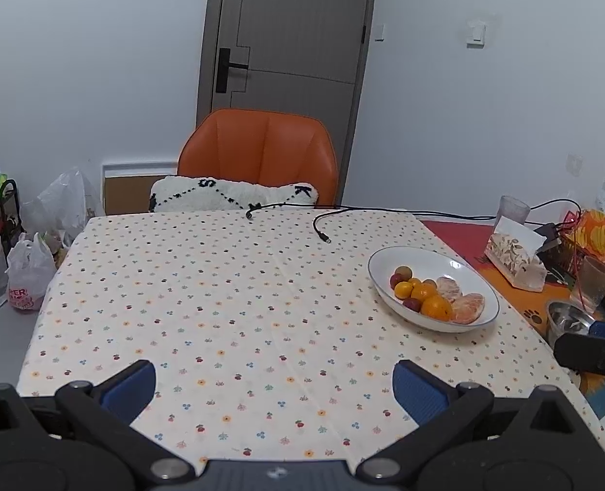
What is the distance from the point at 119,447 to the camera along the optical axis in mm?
58

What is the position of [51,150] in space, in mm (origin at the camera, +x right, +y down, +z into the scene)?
(-1285, -528, 1501)

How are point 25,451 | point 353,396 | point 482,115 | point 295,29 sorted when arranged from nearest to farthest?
1. point 25,451
2. point 353,396
3. point 482,115
4. point 295,29

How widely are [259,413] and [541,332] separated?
1.576 feet

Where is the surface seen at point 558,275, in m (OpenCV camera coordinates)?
(0.639, 0.058, 0.731)

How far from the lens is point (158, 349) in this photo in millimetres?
355

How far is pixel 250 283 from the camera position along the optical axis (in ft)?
1.64

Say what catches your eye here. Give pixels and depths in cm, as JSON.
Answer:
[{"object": "table", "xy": [202, 303], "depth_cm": 44.2}]

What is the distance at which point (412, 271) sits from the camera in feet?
1.89

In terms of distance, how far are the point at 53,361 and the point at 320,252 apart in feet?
1.45

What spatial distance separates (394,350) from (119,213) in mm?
1669

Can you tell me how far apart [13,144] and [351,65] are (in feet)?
6.21

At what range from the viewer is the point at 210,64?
1.62m

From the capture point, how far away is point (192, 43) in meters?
1.54

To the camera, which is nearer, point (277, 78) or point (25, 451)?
point (25, 451)

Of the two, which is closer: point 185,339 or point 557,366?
point 185,339

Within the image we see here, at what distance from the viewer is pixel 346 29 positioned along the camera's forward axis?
1752 mm

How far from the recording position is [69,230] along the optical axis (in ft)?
4.79
